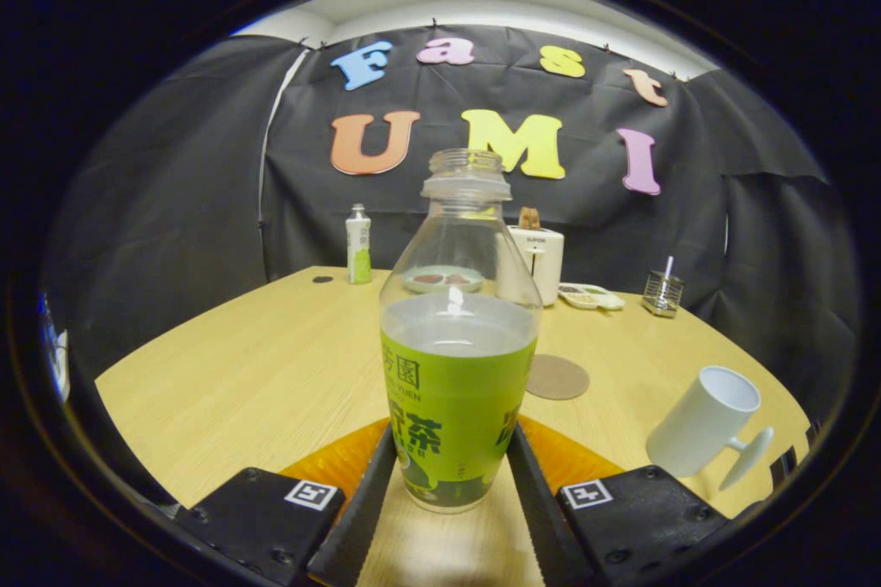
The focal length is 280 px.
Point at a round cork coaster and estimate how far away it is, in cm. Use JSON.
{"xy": [559, 380], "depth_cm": 27.9}
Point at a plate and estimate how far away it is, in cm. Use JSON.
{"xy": [426, 279], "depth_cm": 8.6}
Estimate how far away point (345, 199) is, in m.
0.733
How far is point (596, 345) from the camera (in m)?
0.362
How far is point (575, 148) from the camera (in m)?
0.647
